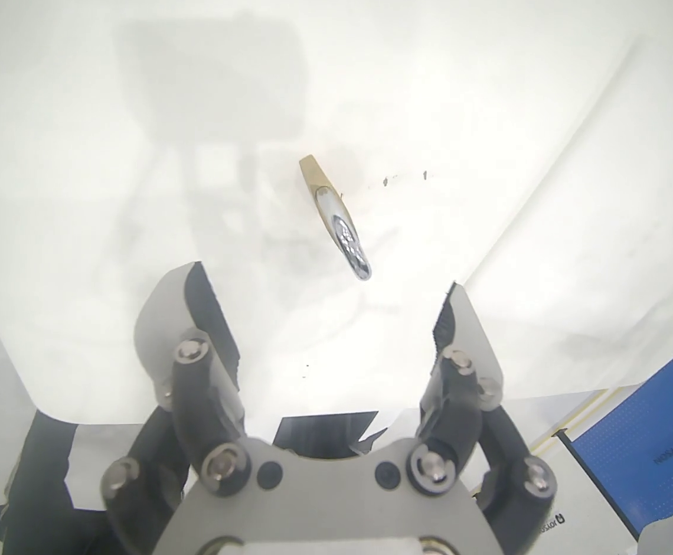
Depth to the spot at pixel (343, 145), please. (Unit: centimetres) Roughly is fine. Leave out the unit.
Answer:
14
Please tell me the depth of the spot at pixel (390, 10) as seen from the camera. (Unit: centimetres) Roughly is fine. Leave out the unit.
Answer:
11
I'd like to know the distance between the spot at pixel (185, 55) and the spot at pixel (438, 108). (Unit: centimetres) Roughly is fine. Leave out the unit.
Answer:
12
